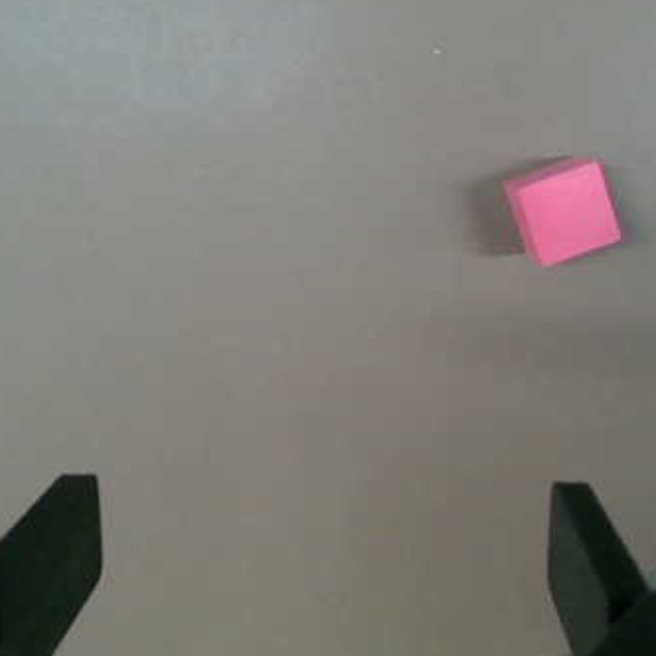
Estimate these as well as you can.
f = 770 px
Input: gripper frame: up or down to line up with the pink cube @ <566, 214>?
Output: up
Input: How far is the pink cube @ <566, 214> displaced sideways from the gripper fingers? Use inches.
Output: 5.7 inches right
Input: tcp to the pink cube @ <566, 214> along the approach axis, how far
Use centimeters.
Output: 37.8 centimeters
